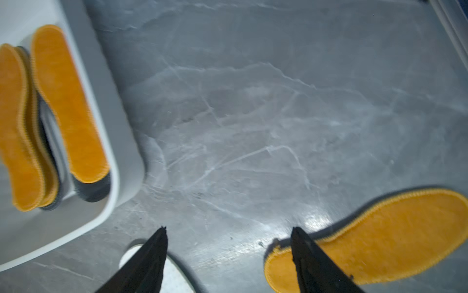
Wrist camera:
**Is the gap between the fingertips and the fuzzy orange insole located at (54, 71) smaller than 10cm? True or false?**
false

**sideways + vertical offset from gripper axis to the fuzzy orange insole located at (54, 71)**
26.1cm left, then 6.8cm up

